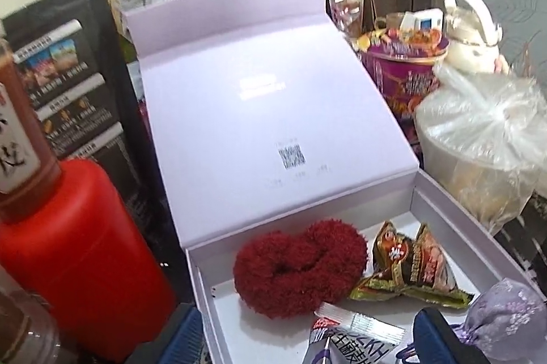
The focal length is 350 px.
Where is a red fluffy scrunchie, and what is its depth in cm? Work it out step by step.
Location: (285, 274)
Endpoints: (235, 284), (366, 255)
Apparent span = √((366 - 235)² + (284 - 255)²) = 134 px
True span ≈ 10.1 cm
Distance from the camera = focal length × true span / apparent span = 350 × 10.1 / 134 = 26.4 cm
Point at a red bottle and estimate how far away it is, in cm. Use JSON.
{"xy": [68, 240], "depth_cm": 16.8}
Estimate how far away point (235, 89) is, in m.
0.31
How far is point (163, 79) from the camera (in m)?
0.31
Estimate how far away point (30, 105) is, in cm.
15.1
